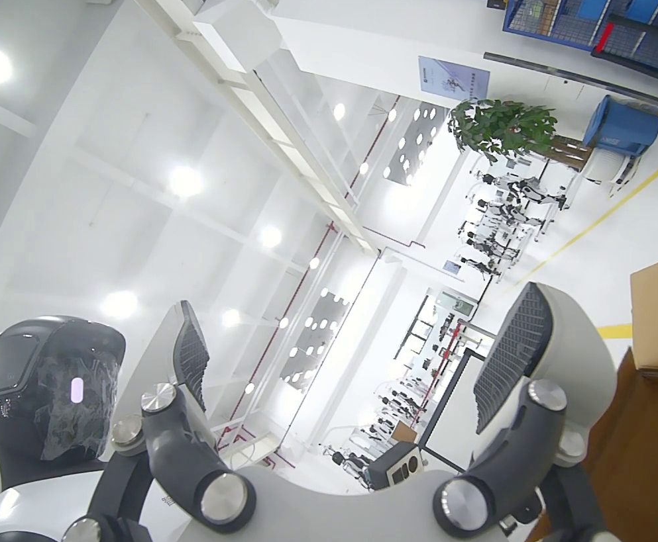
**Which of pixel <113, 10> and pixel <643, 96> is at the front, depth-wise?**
pixel <643, 96>

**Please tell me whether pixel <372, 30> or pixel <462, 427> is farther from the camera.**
pixel <372, 30>

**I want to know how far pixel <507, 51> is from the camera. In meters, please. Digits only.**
2.79

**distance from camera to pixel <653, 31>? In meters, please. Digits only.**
2.27

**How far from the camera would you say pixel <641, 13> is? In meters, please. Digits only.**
2.24

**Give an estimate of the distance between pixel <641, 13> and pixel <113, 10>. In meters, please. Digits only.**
4.91

